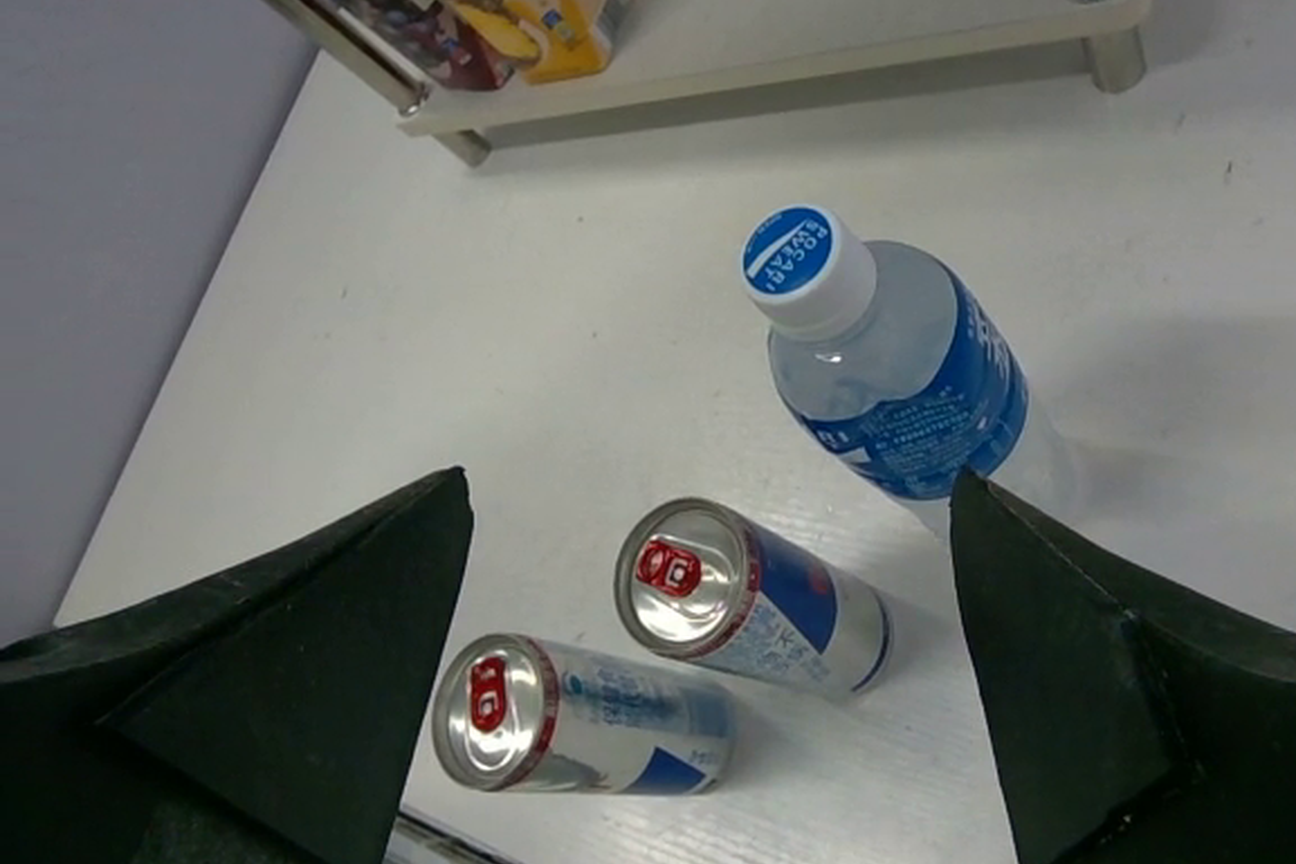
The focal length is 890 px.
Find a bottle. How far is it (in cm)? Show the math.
Position in the image: (895, 371)
Edge pixels: (816, 439), (985, 316)
Apparent size = sqrt((985 - 816)**2 + (439 - 316)**2) = 209 px
Real size ~ 5.9 cm
Distance = focal length * real size / apparent size = 890 * 5.9 / 209 = 25.1 cm
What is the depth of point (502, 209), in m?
0.633
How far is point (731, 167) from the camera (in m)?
0.533
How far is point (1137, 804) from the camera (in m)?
0.078
